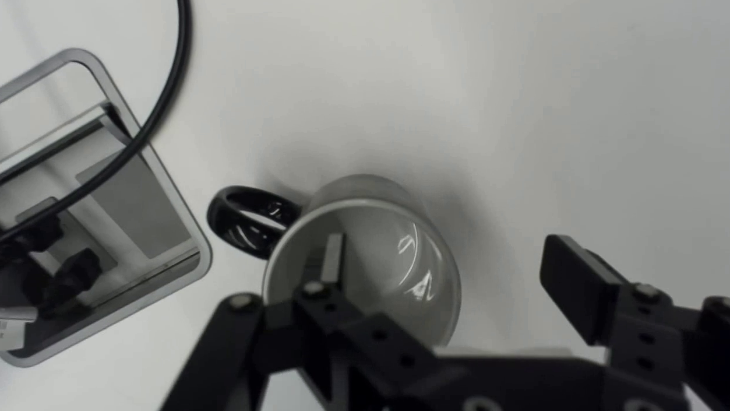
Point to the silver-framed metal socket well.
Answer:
[174, 196]

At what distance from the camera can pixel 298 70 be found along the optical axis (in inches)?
10.11

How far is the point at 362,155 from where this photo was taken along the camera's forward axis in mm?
265

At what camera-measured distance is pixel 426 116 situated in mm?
261

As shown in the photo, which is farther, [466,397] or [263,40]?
[263,40]

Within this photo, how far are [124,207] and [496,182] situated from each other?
236mm

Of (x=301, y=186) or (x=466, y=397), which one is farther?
(x=301, y=186)

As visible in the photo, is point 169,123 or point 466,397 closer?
point 466,397

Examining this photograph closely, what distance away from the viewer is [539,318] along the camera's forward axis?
281 mm

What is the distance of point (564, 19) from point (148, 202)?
10.90 inches

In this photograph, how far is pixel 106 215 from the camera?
0.275m

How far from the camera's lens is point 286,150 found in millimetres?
264

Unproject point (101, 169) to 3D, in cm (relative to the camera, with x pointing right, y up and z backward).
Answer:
(-16.9, 2.3, -27.6)

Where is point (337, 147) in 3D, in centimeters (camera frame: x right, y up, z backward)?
(-1.7, 3.6, -26.4)

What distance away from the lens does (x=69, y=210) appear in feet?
0.903

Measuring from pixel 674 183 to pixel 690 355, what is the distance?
19.2 cm

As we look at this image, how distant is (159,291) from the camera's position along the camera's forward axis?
27.8 cm

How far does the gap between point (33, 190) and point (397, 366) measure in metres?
0.297
